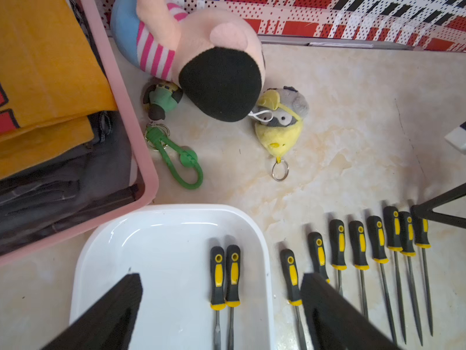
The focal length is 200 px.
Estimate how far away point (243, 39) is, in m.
0.167
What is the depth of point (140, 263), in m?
0.220
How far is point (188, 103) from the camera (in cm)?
27.1
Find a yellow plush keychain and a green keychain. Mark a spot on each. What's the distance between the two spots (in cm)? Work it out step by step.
Yellow plush keychain: pixel (280, 111), depth ≈ 24.1 cm
Green keychain: pixel (156, 136), depth ≈ 24.0 cm
Offset across the image ≈ 15.5 cm
Depth offset = 24.1 − 24.0 = 0.1 cm
Distance = √(offset across the image² + depth offset²) = √(15.5² + 0.1²) = 15.5 cm
